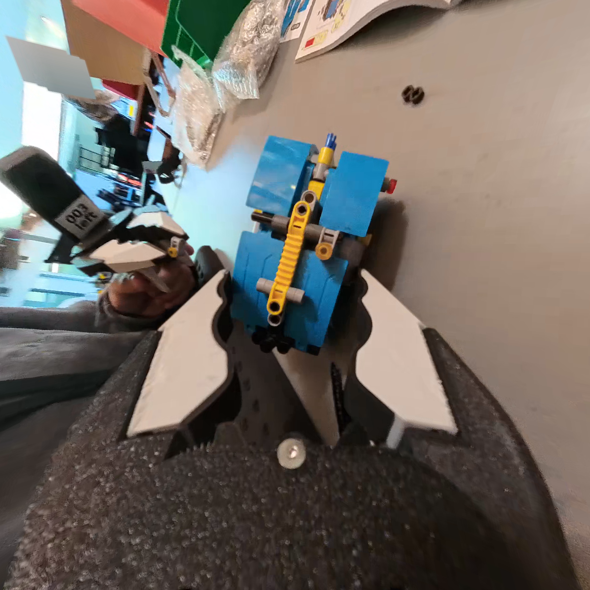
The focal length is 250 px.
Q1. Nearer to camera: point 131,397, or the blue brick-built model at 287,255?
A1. Point 131,397.

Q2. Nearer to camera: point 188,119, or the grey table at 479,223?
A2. The grey table at 479,223.

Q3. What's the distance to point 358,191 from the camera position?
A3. About 12 cm.

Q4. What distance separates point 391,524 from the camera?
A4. About 4 cm.

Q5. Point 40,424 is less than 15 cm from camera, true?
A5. No.

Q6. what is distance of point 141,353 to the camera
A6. About 8 cm.

